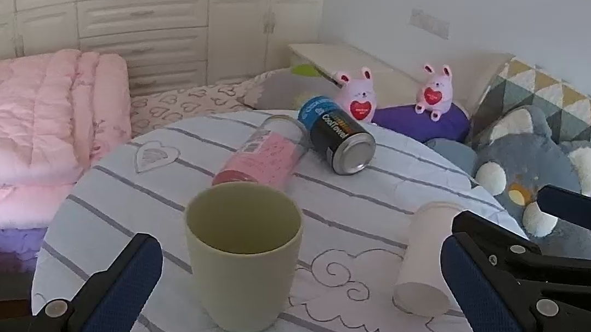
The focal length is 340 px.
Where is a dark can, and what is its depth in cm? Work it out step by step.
Pixel: (338, 137)
Opposite edges: (318, 152), (352, 118)
Size in the image = √((352 - 318)² + (152 - 118)²) = 48 px
Actual size ≈ 6.3 cm
Distance = focal length · actual size / size in the image = 340 · 6.3 / 48 = 44.6 cm
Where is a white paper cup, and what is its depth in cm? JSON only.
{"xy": [420, 291], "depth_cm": 24.6}
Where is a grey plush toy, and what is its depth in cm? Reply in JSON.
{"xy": [521, 157], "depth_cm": 76.4}
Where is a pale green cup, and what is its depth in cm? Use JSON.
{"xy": [244, 229], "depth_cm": 25.1}
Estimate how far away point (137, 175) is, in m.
0.384
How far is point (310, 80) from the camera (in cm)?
144.7
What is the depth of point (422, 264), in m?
0.255
